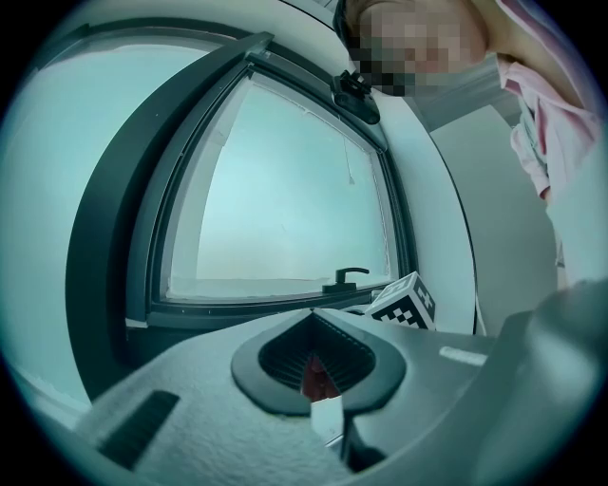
Out of the handle at <340, 274> and the spot at pixel <342, 147>, the one further from the camera is the spot at pixel <342, 147>.
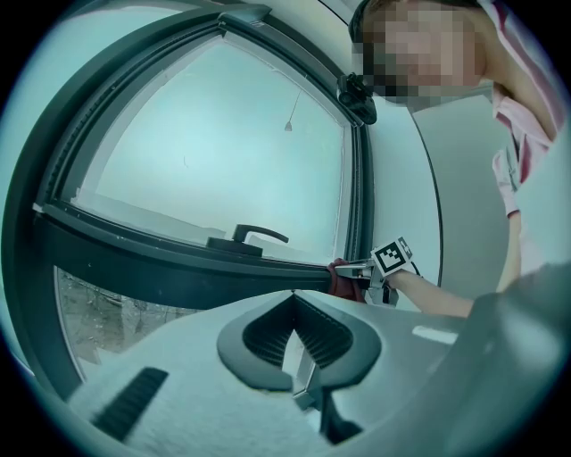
Out of the spot at pixel <264, 215> and the spot at pixel <382, 232>, the one further from the camera is the spot at pixel <382, 232>.
